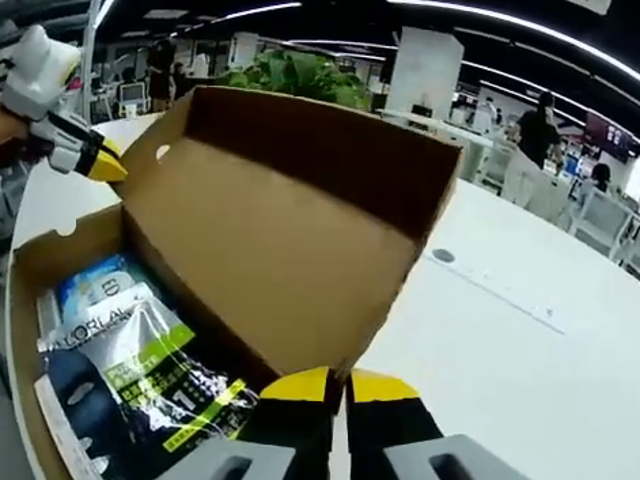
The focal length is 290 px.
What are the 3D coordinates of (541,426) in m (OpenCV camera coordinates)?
(0.226, 0.195, 0.182)

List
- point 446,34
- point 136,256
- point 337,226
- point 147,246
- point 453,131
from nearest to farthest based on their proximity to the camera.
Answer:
point 337,226, point 147,246, point 136,256, point 453,131, point 446,34

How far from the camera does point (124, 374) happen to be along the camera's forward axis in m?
0.139

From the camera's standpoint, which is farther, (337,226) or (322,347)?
(337,226)

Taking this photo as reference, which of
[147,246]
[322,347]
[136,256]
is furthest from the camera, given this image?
[136,256]

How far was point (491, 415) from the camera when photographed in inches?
7.98

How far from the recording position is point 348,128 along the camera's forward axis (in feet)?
0.650

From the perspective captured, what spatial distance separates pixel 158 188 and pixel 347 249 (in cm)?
21.6

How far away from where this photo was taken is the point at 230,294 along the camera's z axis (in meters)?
0.182

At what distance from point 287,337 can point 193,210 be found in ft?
0.481

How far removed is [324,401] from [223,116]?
0.950ft

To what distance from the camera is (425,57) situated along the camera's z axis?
446.8 cm

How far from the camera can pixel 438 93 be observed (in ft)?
15.425

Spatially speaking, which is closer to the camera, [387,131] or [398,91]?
[387,131]

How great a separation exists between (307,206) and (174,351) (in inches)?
5.61

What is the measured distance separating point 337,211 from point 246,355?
0.377 feet

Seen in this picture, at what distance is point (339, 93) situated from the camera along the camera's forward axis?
0.567m

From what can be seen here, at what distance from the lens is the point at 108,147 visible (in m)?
0.239

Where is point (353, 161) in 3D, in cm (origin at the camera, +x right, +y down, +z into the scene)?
(2.4, -5.7, 20.1)

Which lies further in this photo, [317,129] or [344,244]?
[317,129]

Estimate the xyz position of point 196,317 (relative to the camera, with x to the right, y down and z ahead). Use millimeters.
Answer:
(-92, 56, 192)

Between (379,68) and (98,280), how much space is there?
6.445m

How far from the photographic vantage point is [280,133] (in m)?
0.236
